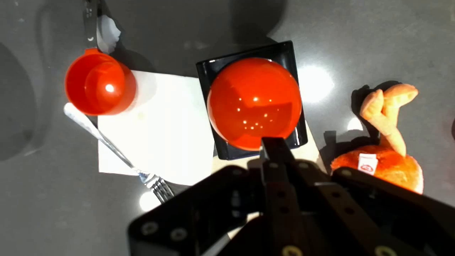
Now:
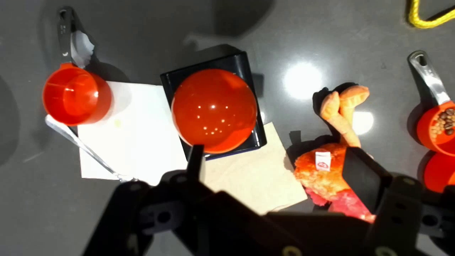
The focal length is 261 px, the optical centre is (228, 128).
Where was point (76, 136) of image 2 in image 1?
[96, 127]
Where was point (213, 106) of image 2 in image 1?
[255, 98]
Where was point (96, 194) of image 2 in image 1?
[113, 190]
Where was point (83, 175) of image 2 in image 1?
[100, 170]
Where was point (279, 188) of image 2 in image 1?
hidden
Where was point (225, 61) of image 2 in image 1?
[268, 51]
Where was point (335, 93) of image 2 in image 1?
[379, 91]
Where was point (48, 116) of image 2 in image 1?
[67, 104]
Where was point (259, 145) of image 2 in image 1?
[299, 143]
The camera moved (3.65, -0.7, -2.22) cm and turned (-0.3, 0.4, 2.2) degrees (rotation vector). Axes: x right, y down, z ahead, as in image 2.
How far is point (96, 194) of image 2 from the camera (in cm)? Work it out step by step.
Match in image 1: (113, 190)
Lens distortion: small
With the camera's turn undone = (113, 190) rotated by (0.3, -0.4, -2.2) degrees = (113, 193)
Parallax in x = 113 − 96 = 17 px
Pixels from centre = 113 − 228 = -115 px
Depth = (focal length × move right − pixels from centre × move ahead) ÷ parallax = (261 × 3.65 − (-115) × (-2.22)) ÷ 17 = (952.65 − 255.3) ÷ 17 = 697.35 ÷ 17 = 41.0 cm
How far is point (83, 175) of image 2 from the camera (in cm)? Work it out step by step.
Match in image 1: (100, 170)
Lens distortion: small
With the camera's turn undone = (100, 170) rotated by (0.3, -0.4, -2.2) degrees = (100, 174)
Parallax in x = 100 − 83 = 17 px
Pixels from centre = 100 − 228 = -128 px
Depth = (focal length × move right − pixels from centre × move ahead) ÷ parallax = (261 × 3.65 − (-128) × (-2.22)) ÷ 17 = (952.65 − 284.16) ÷ 17 = 668.49 ÷ 17 = 39.3 cm
